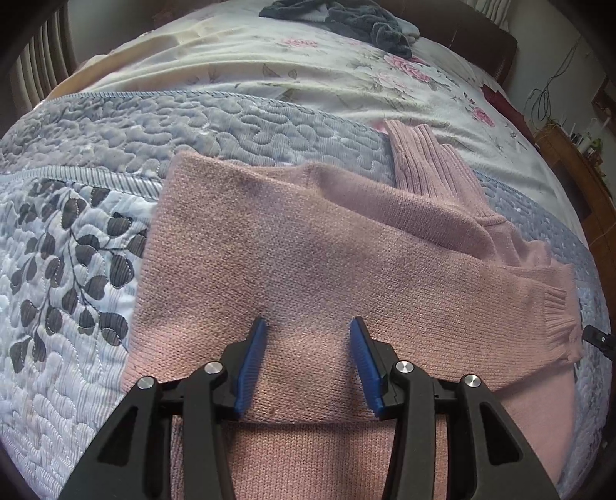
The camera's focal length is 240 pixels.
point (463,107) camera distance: 409 mm
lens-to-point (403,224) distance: 168 mm
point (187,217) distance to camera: 119 mm
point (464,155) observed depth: 289 mm
